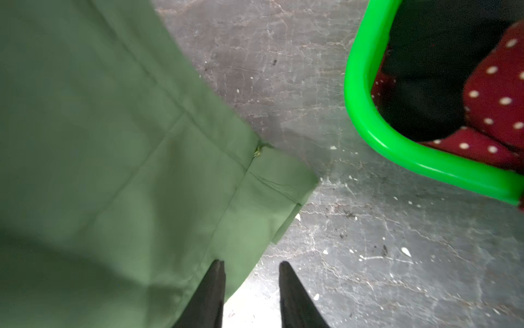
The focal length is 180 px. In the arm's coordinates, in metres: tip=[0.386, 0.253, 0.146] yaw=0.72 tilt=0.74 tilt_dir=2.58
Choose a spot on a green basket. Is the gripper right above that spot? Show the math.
Green basket: pixel (417, 162)
Where the gripper would land: (281, 237)
Error right in the picture ≈ 0.100 m
Error up in the picture ≈ 0.058 m
Picture right, in the arm's axes = (cos(yaw), sin(yaw)) = (cos(0.72), sin(0.72)) = (0.752, 0.659)
Picture up, in the arm's axes = (-sin(yaw), cos(yaw)) = (-0.659, 0.752)
Move = error right × picture right + error up × picture up = 0.100 × (0.752, 0.659) + 0.058 × (-0.659, 0.752) = (0.037, 0.110) m
Target = tip + move = (0.386, 0.253) + (0.037, 0.110) = (0.423, 0.363) m
Length of the move = √(0.037² + 0.110²) = 0.116 m
Lined up (within 0.02 m)? 0.116 ≥ 0.02, so no
